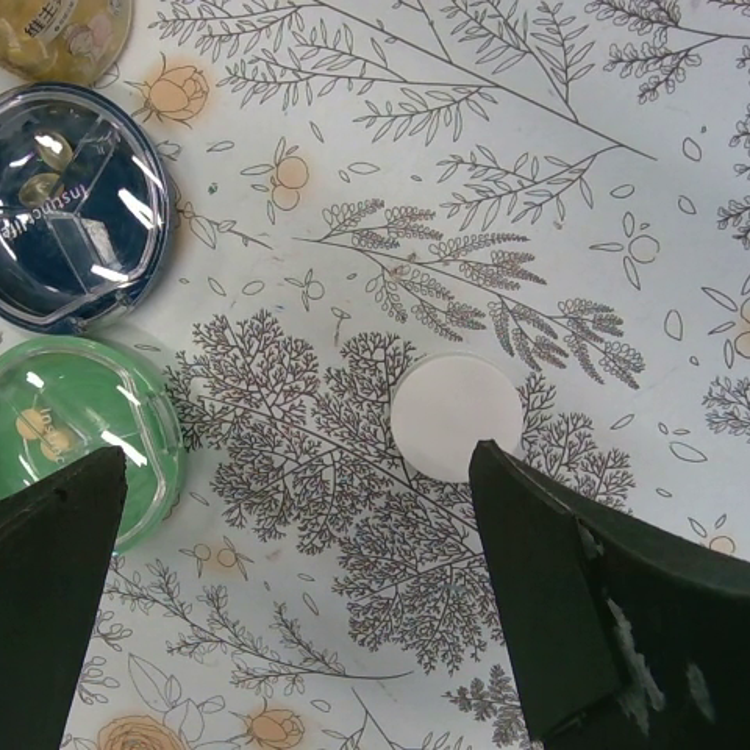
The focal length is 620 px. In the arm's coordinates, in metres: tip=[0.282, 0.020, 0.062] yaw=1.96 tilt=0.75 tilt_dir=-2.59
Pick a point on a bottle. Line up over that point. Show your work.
Bottle: pixel (47, 39)
Going straight down, the gripper lands at: (325, 420)
Error right in the image ≈ -0.071 m
Error up in the image ≈ 0.108 m
Image right, in the arm's axes = (cos(yaw), sin(yaw)) = (cos(1.96), sin(1.96)) = (-0.379, 0.925)
Image up, in the arm's axes = (-sin(yaw), cos(yaw)) = (-0.925, -0.379)
Move = error right · image right + error up · image up = -0.071 · (-0.379, 0.925) + 0.108 · (-0.925, -0.379) = (-0.073, -0.107) m
Target = tip + move = (0.282, 0.020) + (-0.073, -0.107) = (0.209, -0.087) m
Length of the move = √((-0.073)² + (-0.107)²) = 0.130 m
Lined up already (within 0.02 m)? 0.130 ≥ 0.02, so no
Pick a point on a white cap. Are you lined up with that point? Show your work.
White cap: pixel (453, 399)
Going straight down, the gripper lands at: (325, 420)
Error right in the image ≈ 0.040 m
Error up in the image ≈ 0.010 m
Image right, in the arm's axes = (cos(yaw), sin(yaw)) = (cos(1.96), sin(1.96)) = (-0.379, 0.925)
Image up, in the arm's axes = (-sin(yaw), cos(yaw)) = (-0.925, -0.379)
Move = error right · image right + error up · image up = 0.040 · (-0.379, 0.925) + 0.010 · (-0.925, -0.379) = (-0.024, 0.033) m
Target = tip + move = (0.282, 0.020) + (-0.024, 0.033) = (0.258, 0.053) m
Length of the move = √((-0.024)² + 0.033²) = 0.041 m
Lined up (within 0.02 m)? 0.041 ≥ 0.02, so no
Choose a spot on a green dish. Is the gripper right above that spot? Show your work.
Green dish: pixel (55, 399)
Going straight down, the gripper lands at: (325, 420)
Error right in the image ≈ -0.089 m
Error up in the image ≈ 0.006 m
Image right, in the arm's axes = (cos(yaw), sin(yaw)) = (cos(1.96), sin(1.96)) = (-0.379, 0.925)
Image up, in the arm's axes = (-sin(yaw), cos(yaw)) = (-0.925, -0.379)
Move = error right · image right + error up · image up = -0.089 · (-0.379, 0.925) + 0.006 · (-0.925, -0.379) = (0.028, -0.085) m
Target = tip + move = (0.282, 0.020) + (0.028, -0.085) = (0.310, -0.065) m
Length of the move = √(0.028² + (-0.085)²) = 0.089 m
Lined up (within 0.02 m)? 0.089 ≥ 0.02, so no
